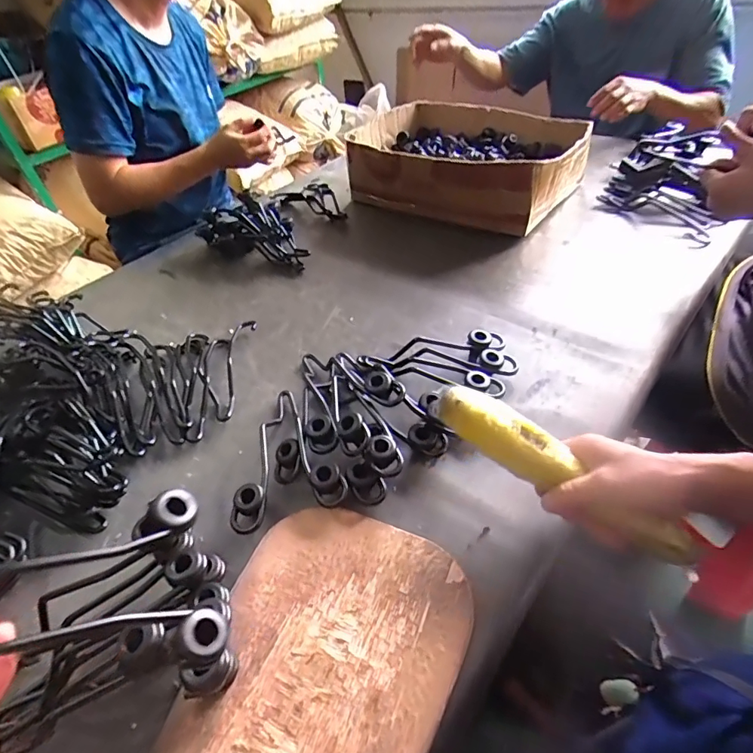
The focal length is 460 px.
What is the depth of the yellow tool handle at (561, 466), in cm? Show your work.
Edges: (440, 391), (692, 564)
Actual span ~ 27.9 cm
Span in pixels = sqrt((692 - 440)**2 + (564 - 391)**2) = 306 px
Depth = focal length * actual span / span in pixels = 460 * 27.9 / 306 = 41.9 cm
